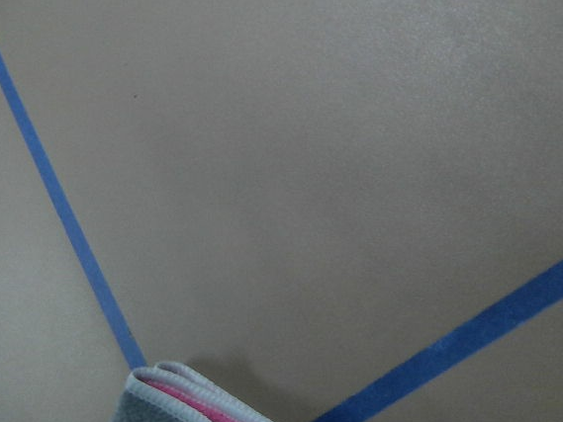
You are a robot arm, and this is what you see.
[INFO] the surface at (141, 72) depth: 9.6in
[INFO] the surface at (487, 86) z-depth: 6.6in
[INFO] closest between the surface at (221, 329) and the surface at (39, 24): The surface at (221, 329)
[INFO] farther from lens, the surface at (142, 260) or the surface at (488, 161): The surface at (142, 260)
